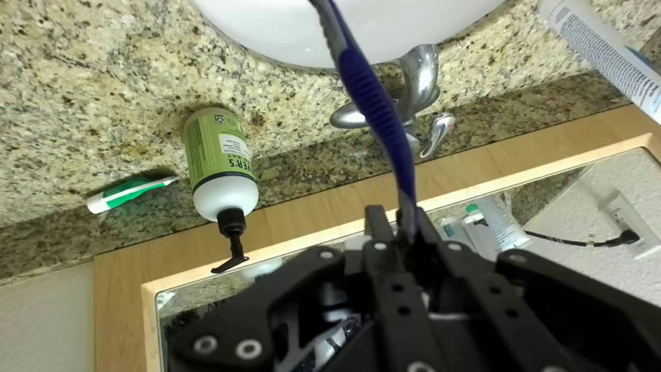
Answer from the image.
- point (589,217) ↔ point (636,177) distance (inches): 6.1
- depth separation point (136,129) to point (589,217) (inches): 13.4
- true distance point (606,144) to point (136,129) (inches): 25.4
- sensor-to-point (606,144) distance (inches): 22.3
- distance camera to point (520,133) (inches): 22.7
